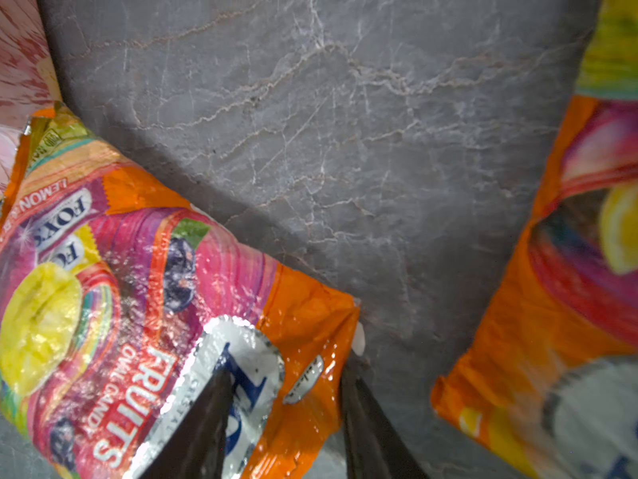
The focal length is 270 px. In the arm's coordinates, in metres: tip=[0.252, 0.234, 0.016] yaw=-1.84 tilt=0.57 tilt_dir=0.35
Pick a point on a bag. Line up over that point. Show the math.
Bag: pixel (129, 300)
Where the gripper would land: (282, 386)
Offset right in the image ≈ -0.043 m
Offset up in the image ≈ 0.031 m
Image right, in the arm's axes = (cos(yaw), sin(yaw)) = (cos(-1.84), sin(-1.84)) = (-0.266, -0.964)
Image up, in the arm's axes = (-sin(yaw), cos(yaw)) = (0.964, -0.266)
Move = offset right × image right + offset up × image up = -0.043 × (-0.266, -0.964) + 0.031 × (0.964, -0.266) = (0.041, 0.033) m
Target = tip + move = (0.252, 0.234) + (0.041, 0.033) = (0.293, 0.267) m
Length of the move = √(0.041² + 0.033²) = 0.053 m
Lined up to begin with (within 0.02 m)? 0.053 ≥ 0.02, so no
